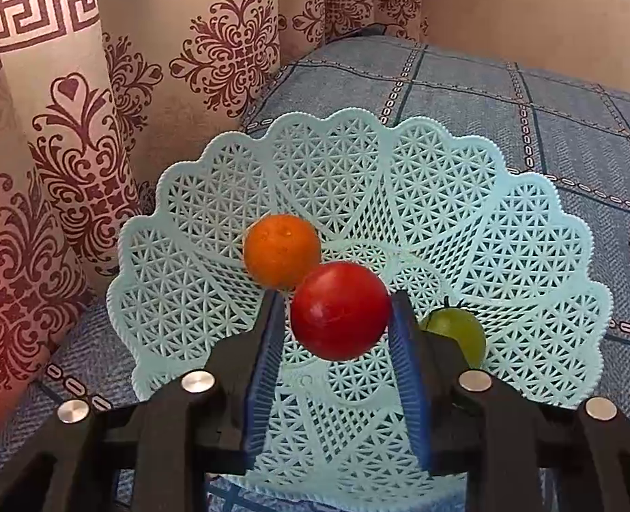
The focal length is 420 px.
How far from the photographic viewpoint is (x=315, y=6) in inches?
17.22

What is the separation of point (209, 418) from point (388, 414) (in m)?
0.113

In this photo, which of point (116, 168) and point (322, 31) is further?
point (322, 31)

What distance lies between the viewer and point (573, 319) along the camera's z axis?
0.509ft

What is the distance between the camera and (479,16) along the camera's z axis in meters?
0.915

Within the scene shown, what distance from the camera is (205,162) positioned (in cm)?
21.4

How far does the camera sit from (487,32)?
93.7 cm

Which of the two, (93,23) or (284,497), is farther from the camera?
(93,23)

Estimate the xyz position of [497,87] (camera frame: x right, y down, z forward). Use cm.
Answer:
(19.3, -17.4, 38.6)

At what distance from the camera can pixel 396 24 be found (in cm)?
68.6

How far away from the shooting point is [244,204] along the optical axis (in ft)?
0.755

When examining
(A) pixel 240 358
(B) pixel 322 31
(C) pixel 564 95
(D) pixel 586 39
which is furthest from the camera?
(D) pixel 586 39

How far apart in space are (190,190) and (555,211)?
18.7 centimetres

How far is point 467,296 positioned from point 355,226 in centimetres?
7.7

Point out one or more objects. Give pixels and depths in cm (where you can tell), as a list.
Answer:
- green tomato (455, 333)
- orange (281, 248): 19.9 cm
- light green basket (529, 229): 20.0 cm
- red tomato (339, 311): 10.9 cm

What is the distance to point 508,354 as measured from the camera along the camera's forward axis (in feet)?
0.570

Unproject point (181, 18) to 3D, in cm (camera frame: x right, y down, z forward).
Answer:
(-12.0, -20.4, 31.3)

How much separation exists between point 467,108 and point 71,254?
335 millimetres
